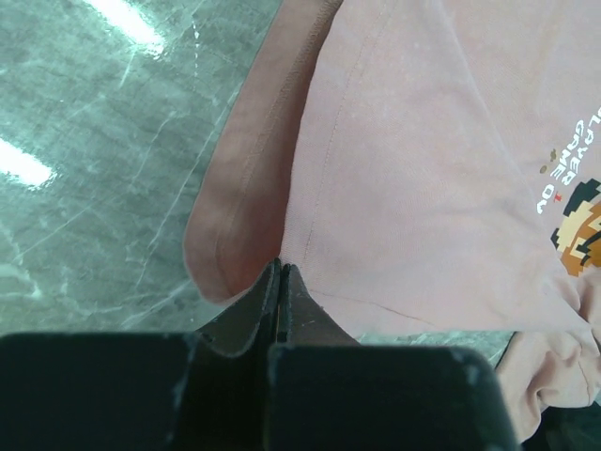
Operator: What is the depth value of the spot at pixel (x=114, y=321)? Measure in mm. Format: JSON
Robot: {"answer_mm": 201}
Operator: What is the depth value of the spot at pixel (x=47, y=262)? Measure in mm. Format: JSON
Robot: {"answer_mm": 178}
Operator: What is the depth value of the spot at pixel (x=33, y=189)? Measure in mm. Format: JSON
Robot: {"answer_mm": 165}
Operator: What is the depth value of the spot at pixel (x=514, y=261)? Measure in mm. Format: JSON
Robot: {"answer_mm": 325}
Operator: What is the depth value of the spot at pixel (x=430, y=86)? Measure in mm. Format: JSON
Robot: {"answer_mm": 232}
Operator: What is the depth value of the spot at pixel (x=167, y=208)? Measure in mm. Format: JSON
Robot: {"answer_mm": 194}
